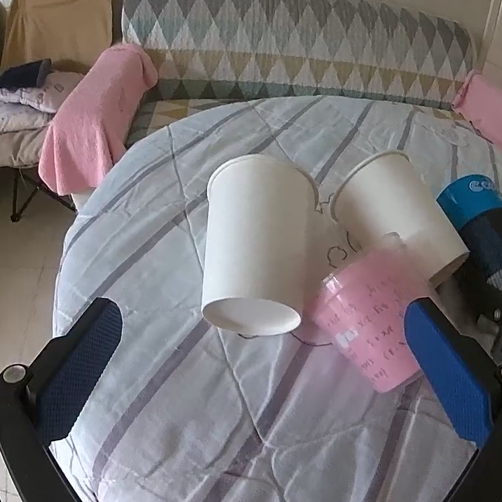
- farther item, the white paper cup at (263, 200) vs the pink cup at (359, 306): the white paper cup
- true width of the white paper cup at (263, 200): 2 inches
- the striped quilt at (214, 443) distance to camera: 5 inches
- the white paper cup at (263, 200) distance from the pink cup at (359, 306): 3 inches
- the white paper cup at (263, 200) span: 4 inches
